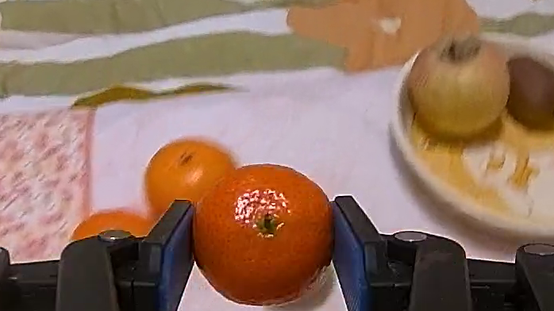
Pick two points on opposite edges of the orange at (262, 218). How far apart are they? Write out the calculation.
True size ≈ 3.4 cm
Edge pixels: (262, 165), (262, 304)
Apparent size = 304 − 165 = 139 px
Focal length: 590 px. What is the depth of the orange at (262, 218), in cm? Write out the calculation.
Distance = focal length × true size ÷ apparent size = 590 × 3.4 ÷ 139 = 14.4 cm
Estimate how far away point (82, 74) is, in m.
0.769
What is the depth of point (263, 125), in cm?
43.1
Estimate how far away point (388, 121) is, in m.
0.433
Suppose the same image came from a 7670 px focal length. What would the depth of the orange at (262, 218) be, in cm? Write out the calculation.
Distance = focal length × true size ÷ apparent size = 7670 × 3.4 ÷ 139 = 187.6 cm
